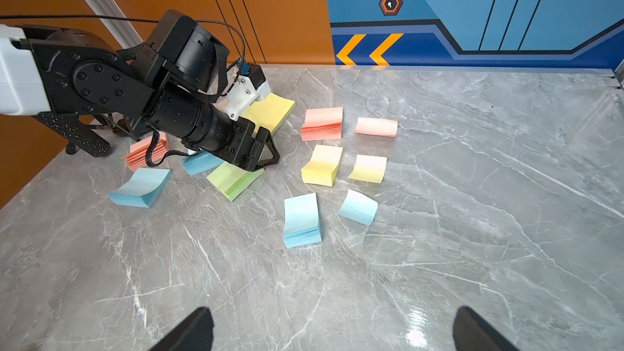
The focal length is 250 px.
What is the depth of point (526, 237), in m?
0.325
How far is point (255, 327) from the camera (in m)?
0.314
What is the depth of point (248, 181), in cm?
43.8
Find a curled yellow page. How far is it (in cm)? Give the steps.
Location: (369, 170)
Endpoints: (354, 165), (384, 170)
Size in pixels = √((384 − 354)² + (170 − 165)²) = 30 px
Actual size ≈ 5.1 cm
Distance from the camera = focal length × actual size ÷ size in pixels = 250 × 5.1 ÷ 30 = 42.5 cm
